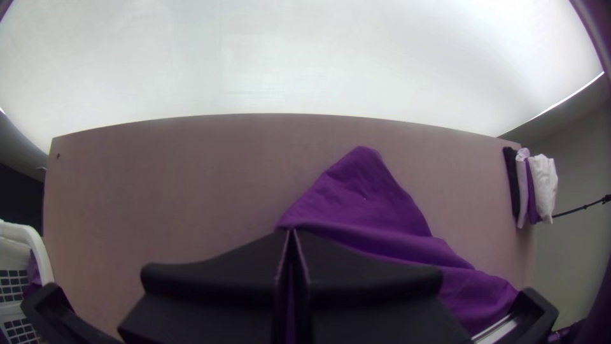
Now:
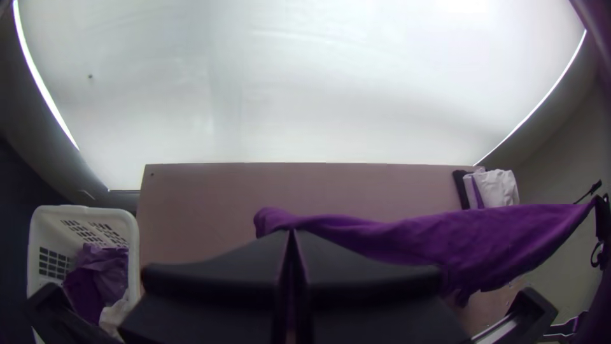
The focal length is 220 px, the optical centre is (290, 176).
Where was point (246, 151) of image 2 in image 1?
[226, 92]
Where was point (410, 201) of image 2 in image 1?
[475, 189]
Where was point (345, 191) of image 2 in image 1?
[406, 174]
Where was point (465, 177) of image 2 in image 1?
[517, 159]
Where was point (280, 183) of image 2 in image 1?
[293, 160]
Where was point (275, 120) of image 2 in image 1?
[278, 36]
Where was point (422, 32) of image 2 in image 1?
out of view
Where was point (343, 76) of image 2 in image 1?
out of view
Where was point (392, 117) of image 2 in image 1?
[455, 62]
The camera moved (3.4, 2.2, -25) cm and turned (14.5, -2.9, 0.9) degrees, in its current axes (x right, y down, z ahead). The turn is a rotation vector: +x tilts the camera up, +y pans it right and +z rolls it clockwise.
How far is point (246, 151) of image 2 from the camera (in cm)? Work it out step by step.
Match in image 1: (226, 92)
Lens distortion: too large to triangulate
Depth by eye ~ 63.0 cm
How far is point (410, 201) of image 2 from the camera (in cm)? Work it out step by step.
Match in image 1: (475, 189)
Lens distortion: too large to triangulate
Depth by eye ~ 50.7 cm
